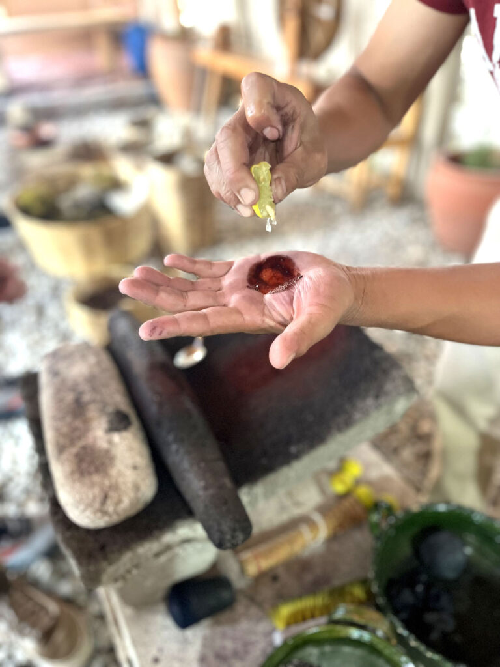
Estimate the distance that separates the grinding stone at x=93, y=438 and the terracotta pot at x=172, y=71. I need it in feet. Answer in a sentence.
The 3D distance between the grinding stone at x=93, y=438 and the terracotta pot at x=172, y=71 comes to 9.1 ft.
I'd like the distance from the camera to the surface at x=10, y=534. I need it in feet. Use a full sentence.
The distance between the camera and the surface at x=10, y=534 comes out to 4.4 ft.
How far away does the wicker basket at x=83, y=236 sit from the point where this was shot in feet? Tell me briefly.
The depth of the wicker basket at x=83, y=236 is 6.1 ft.
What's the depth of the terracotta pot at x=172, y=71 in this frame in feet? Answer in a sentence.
From where the picture was taken, the terracotta pot at x=172, y=71 is about 11.1 ft away.
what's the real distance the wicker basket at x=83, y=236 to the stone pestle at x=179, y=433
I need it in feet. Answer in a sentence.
The 3D distance between the wicker basket at x=83, y=236 and the stone pestle at x=179, y=433 comes to 3.4 ft.
